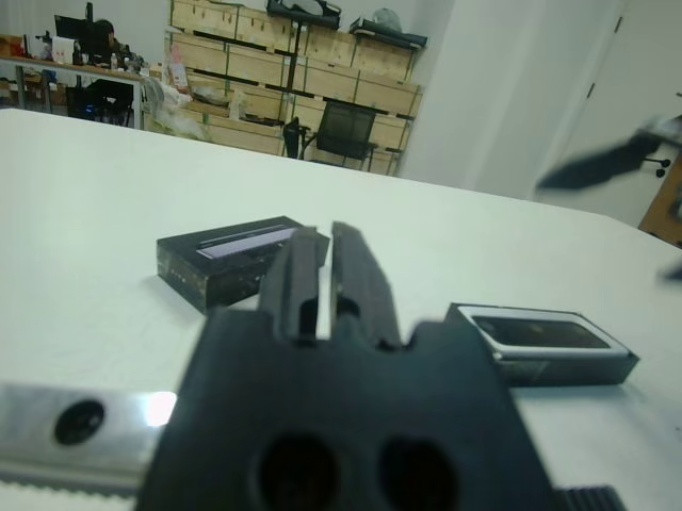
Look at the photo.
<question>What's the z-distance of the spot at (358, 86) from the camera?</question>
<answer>288.8 centimetres</answer>
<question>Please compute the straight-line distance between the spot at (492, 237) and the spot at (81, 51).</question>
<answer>364.8 centimetres</answer>
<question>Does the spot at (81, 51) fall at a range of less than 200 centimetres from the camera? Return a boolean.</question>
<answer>False</answer>
